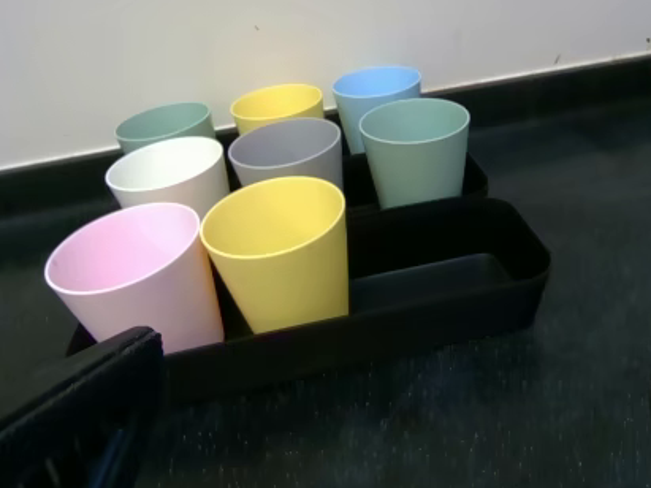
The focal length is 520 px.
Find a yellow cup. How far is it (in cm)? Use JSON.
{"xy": [274, 225], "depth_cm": 32.4}
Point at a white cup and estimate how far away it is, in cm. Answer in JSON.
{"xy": [141, 176], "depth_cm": 37.9}
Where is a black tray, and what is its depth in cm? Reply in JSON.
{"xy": [450, 259], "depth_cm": 36.6}
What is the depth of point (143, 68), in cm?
47.8
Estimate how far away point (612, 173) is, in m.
0.44
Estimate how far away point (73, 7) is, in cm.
44.4
